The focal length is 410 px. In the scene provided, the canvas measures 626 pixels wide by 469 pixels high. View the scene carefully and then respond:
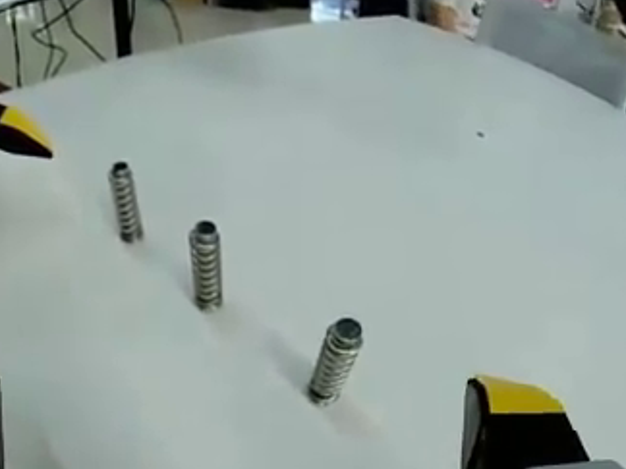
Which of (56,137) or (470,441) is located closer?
(470,441)

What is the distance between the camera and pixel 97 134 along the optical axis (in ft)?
1.232

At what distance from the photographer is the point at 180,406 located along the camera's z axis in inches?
7.20

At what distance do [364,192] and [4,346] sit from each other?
292mm

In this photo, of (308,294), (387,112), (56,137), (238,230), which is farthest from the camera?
(387,112)

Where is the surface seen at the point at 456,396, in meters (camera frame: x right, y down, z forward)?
(0.084, 0.089, 0.208)

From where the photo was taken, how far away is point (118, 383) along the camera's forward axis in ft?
0.605

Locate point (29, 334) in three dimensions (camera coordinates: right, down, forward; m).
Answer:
(-0.160, 0.062, 0.192)

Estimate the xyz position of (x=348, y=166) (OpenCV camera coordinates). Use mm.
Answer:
(34, -62, 375)

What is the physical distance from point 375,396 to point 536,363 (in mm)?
115

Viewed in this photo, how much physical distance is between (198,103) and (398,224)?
0.282 meters

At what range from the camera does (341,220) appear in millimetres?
312

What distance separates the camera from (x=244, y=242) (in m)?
0.280

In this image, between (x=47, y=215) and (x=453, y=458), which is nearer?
(x=453, y=458)

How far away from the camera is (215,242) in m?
0.199

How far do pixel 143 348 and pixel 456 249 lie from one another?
0.230 m

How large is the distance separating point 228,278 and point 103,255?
0.088 m

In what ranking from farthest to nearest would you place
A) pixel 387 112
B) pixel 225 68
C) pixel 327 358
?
pixel 225 68
pixel 387 112
pixel 327 358

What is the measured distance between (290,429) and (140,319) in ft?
0.349

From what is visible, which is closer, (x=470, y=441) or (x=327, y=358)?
(x=470, y=441)

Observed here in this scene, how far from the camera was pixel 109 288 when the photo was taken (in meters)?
0.230

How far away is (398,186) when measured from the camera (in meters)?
0.361

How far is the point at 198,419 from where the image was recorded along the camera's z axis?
7.06 inches
